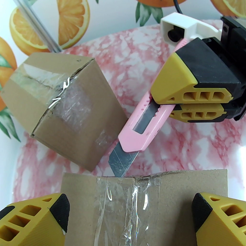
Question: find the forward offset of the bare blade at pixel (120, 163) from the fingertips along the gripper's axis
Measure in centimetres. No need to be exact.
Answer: approximately 3 cm

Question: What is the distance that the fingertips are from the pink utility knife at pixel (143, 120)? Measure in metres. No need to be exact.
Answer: approximately 0.06 m

